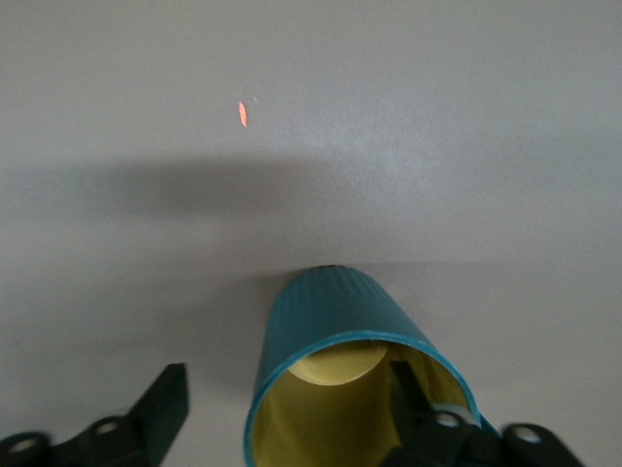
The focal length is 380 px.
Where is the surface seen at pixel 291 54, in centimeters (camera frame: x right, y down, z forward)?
(-1.2, -9.4, 19.5)

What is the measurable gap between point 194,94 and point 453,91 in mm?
138

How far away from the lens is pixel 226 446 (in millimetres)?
231

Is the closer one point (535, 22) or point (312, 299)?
point (312, 299)

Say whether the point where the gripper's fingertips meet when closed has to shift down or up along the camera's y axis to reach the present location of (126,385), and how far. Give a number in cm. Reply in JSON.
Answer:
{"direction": "down", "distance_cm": 3.0}

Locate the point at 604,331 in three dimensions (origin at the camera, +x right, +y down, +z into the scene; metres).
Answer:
(0.181, 0.060, 0.232)

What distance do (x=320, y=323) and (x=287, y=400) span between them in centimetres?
8.6

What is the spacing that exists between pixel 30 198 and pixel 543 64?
287mm

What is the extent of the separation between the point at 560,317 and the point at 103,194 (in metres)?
0.276

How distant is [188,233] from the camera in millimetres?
208

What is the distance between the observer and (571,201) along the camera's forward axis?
0.216 meters

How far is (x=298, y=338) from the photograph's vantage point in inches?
5.14

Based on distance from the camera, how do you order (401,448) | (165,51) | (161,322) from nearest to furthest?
(401,448) → (165,51) → (161,322)

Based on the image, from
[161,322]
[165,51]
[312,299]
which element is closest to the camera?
[312,299]

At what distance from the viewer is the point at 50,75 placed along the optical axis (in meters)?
0.191

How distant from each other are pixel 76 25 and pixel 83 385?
0.197 meters

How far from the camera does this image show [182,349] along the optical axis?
0.719 feet

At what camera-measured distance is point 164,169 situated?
0.661ft

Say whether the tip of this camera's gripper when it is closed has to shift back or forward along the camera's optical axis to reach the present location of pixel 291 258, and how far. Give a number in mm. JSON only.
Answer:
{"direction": "forward", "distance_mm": 50}

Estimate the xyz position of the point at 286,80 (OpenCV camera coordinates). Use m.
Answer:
(-0.014, -0.081, 0.197)

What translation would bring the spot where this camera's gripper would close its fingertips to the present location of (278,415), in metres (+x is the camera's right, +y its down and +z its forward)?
(-0.006, 0.027, 0.015)

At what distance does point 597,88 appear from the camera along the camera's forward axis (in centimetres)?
20.6

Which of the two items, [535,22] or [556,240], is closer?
[535,22]

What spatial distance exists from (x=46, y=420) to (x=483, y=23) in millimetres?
335

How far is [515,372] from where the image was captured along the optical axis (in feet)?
0.765

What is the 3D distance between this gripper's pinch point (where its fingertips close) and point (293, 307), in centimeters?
2.8

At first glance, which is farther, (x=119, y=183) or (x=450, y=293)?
(x=450, y=293)
